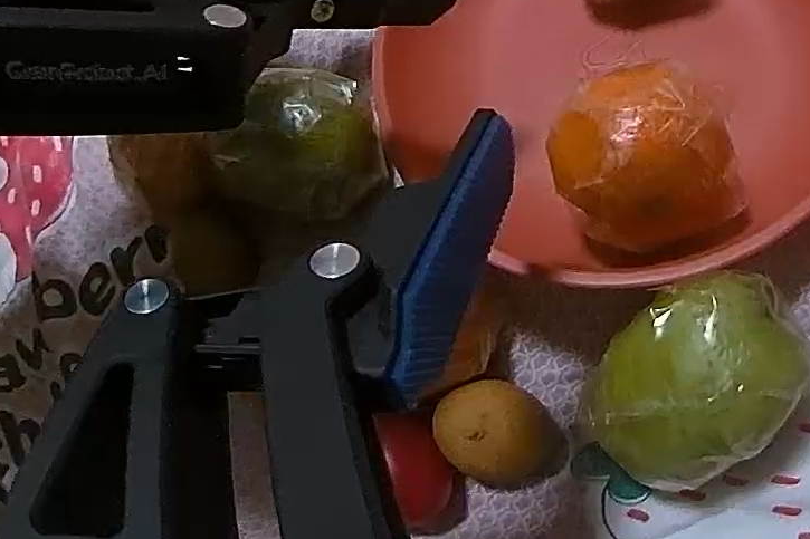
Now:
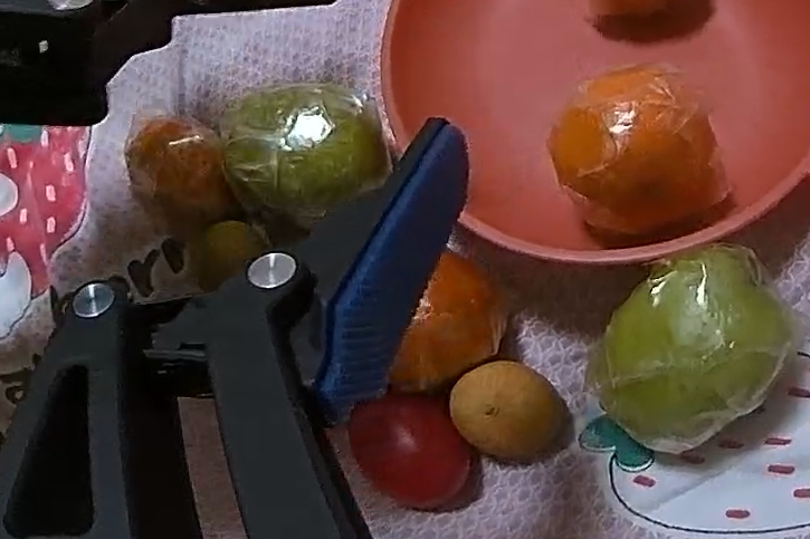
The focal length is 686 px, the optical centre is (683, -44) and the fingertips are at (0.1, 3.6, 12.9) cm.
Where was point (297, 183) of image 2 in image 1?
[276, 175]
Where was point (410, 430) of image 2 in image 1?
[391, 449]
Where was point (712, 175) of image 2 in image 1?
[726, 190]
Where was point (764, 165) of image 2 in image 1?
[786, 179]
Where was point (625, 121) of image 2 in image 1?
[628, 128]
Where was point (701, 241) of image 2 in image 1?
[711, 266]
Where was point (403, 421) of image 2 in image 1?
[383, 438]
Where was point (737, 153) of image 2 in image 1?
[756, 164]
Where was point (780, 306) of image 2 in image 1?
[797, 340]
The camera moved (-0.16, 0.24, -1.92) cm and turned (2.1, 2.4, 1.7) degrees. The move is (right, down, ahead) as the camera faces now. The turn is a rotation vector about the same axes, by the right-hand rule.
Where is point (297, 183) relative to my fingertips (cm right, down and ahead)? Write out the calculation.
Match in image 1: (276, 175)
Lens distortion: too large to triangulate
Depth by eye: about 15.8 cm
Right of the camera: about -10.5 cm
Down from the camera: about 6.2 cm
Offset = (right, down, depth) - fingertips = (-10.5, 6.2, 15.8) - (0.1, 3.6, 12.9) = (-10.6, 2.6, 2.9) cm
Between the fingers? no
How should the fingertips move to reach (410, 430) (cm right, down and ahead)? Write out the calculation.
Match in image 1: (391, 449)
Lens distortion: too large to triangulate
Depth by eye: about 12.3 cm
Right of the camera: about -6.4 cm
Down from the camera: about 11.2 cm
Offset = (right, down, depth) - fingertips = (-6.4, 11.2, 12.3) - (0.1, 3.6, 12.9) = (-6.5, 7.6, -0.6) cm
Between the fingers? no
